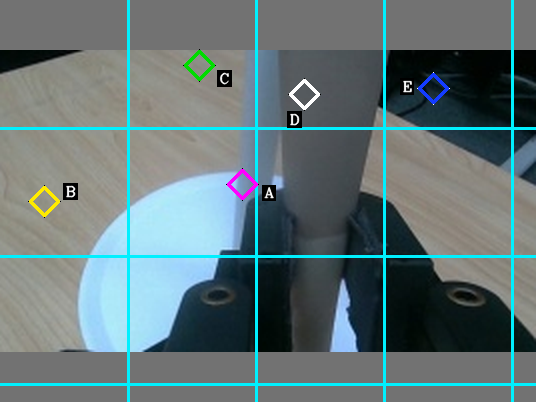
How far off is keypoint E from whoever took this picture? Keypoint E appears at a camera distance of 190.8 cm.
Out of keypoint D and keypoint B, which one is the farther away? Between keypoint D and keypoint B, the one lying at greater depth is keypoint B.
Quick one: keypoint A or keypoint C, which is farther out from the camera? In terms of distance to the camera, between keypoint C and keypoint A the larger belongs to keypoint C.
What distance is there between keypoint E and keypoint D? The segment joining keypoint E and keypoint D has a length of 202.8 cm.
